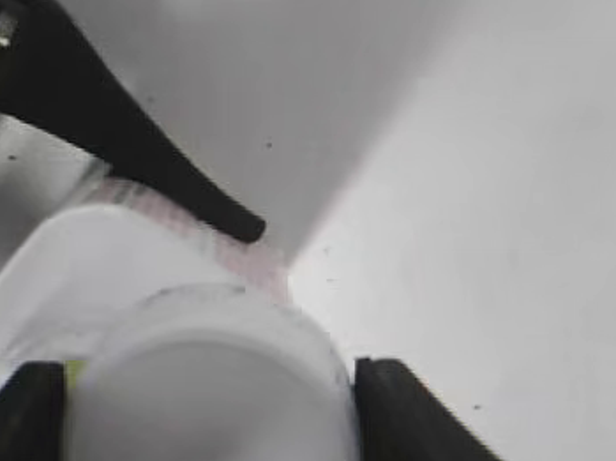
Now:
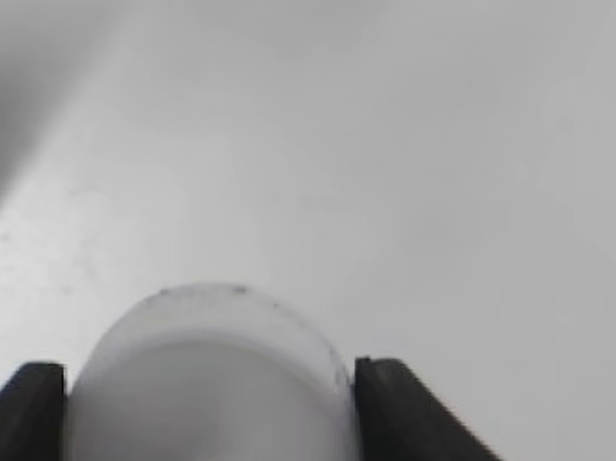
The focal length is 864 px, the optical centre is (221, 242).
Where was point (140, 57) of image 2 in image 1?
[472, 68]
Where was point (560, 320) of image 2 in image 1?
out of view
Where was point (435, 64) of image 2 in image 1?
out of view
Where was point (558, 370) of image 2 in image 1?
out of view
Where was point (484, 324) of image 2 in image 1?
out of view
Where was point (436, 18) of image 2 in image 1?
out of view
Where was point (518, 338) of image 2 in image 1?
out of view
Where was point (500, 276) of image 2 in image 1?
out of view
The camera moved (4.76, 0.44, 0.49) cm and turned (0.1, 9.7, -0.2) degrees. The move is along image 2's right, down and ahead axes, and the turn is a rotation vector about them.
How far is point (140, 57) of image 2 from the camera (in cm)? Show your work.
Match in image 1: (472, 68)
Lens distortion: small
With the camera's turn undone = (472, 68) rotated by (-0.1, -9.7, 0.2) degrees = (320, 76)
Disparity in x = 320 - 140 = 180 px
Pixels from centre = 320 - 221 = 99 px
Depth = (focal length · move right - pixels from centre · move ahead) / disparity = (864 · 4.76 - 99 · 0.49) / 180 = (4112.64 - 48.51) / 180 = 4064.13 / 180 = 22.6 cm
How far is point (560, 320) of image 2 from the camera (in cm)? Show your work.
Match in image 1: out of view, so can't triangulate
Depth by eye ≈ 26.0 cm
